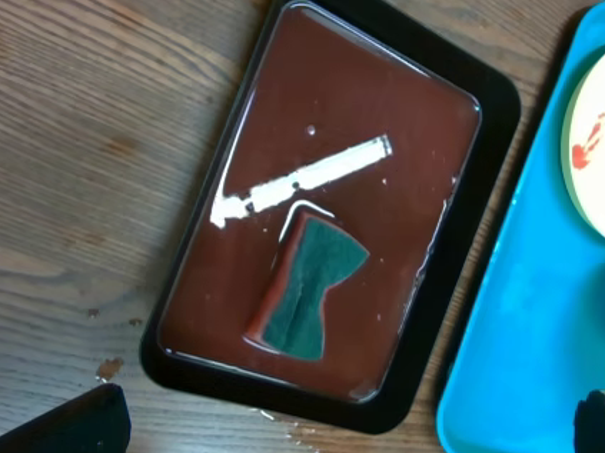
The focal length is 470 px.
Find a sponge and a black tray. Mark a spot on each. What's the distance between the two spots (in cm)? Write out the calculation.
Sponge: at (325, 255), depth ≈ 33.1 cm
Black tray: at (372, 416), depth ≈ 34.7 cm
Offset in the image plane ≈ 12.6 cm
Depth offset = 34.7 - 33.1 = 1.6 cm
Straight-line distance = √(offset in the image plane² + depth offset²) = √(12.6² + 1.6²) = 12.7 cm
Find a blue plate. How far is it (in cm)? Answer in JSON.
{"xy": [582, 302], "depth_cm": 42.6}
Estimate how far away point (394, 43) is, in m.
0.328
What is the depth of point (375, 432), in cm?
33.5
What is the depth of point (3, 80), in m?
0.260
